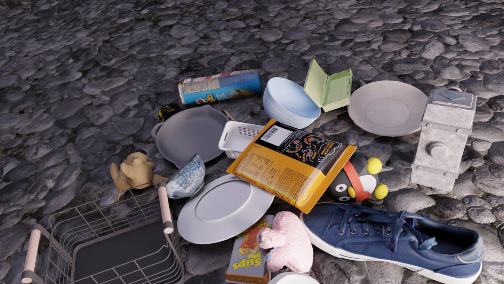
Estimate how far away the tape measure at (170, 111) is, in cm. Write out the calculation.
Opposite edges: (158, 117), (179, 105)
True span ≈ 6.7 cm
Span in the image = √((179 − 158)² + (117 − 105)²) = 24 px
Focal length ≈ 360 px
Distance from the camera = focal length × true span ÷ span in the image = 360 × 6.7 ÷ 24 = 100.5 cm
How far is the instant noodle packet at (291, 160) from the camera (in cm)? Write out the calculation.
Opposite edges: (253, 138), (332, 181)
True span ≈ 17.6 cm
Span in the image = √((332 − 253)² + (181 − 138)²) = 90 px
Distance from the camera = focal length × true span ÷ span in the image = 360 × 17.6 ÷ 90 = 70.4 cm
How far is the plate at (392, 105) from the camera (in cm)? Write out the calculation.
Opposite edges: (347, 108), (425, 108)
True span ≈ 18.7 cm
Span in the image = 425 − 347 = 78 px
Distance from the camera = focal length × true span ÷ span in the image = 360 × 18.7 ÷ 78 = 86.3 cm
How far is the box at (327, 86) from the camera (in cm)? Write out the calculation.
Opposite edges: (304, 81), (350, 94)
True span ≈ 12.5 cm
Span in the image = √((350 − 304)² + (94 − 81)²) = 48 px
Distance from the camera = focal length × true span ÷ span in the image = 360 × 12.5 ÷ 48 = 93.8 cm
